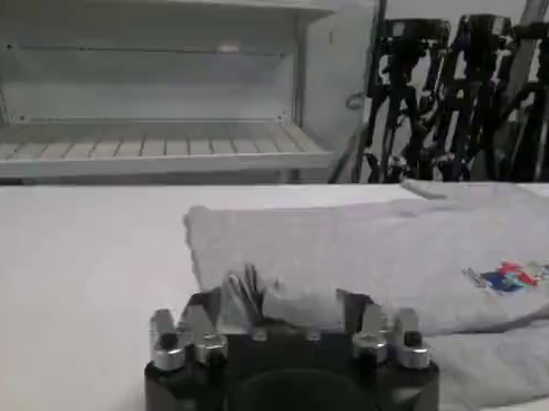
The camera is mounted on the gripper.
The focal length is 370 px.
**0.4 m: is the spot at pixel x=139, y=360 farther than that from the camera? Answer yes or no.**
no

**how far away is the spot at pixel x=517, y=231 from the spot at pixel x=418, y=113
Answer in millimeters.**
~601 mm

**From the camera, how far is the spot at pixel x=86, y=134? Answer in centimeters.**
~99.2 cm

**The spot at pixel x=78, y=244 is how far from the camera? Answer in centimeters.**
~38.5 cm

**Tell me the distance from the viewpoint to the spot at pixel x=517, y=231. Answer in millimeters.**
~480 mm

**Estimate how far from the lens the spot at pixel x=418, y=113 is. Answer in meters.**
~1.006 m

